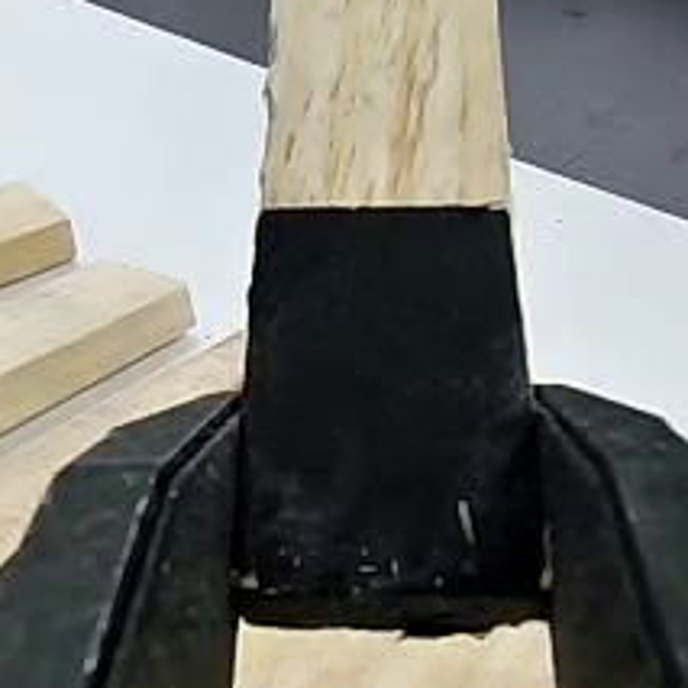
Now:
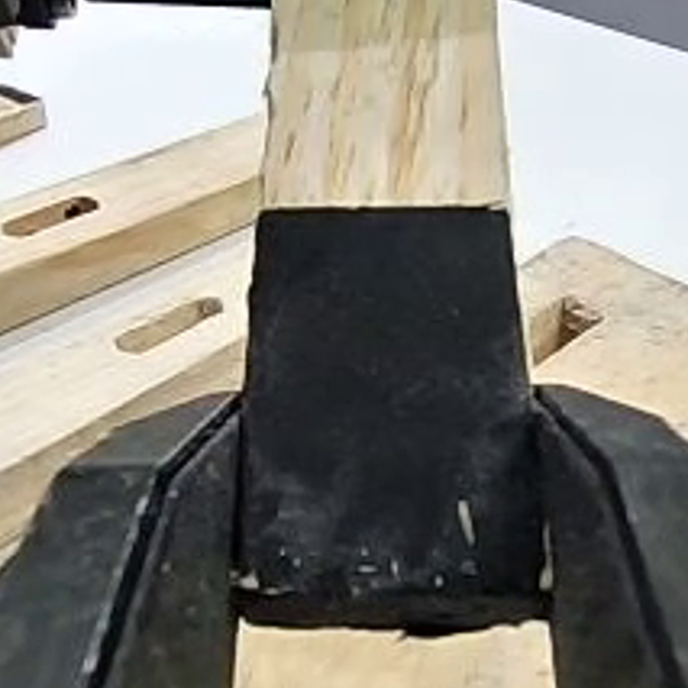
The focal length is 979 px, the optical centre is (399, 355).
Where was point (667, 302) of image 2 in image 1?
hidden
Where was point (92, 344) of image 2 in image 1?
out of view
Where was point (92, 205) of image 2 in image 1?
out of view
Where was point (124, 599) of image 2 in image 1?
on the gripper
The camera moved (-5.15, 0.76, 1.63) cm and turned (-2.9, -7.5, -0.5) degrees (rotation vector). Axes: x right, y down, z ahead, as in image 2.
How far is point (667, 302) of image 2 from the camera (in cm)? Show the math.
In image 1: hidden, so can't triangulate
Depth ≈ 26.7 cm
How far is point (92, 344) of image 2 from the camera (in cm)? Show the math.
In image 1: out of view, so can't triangulate
Depth ≈ 24.3 cm
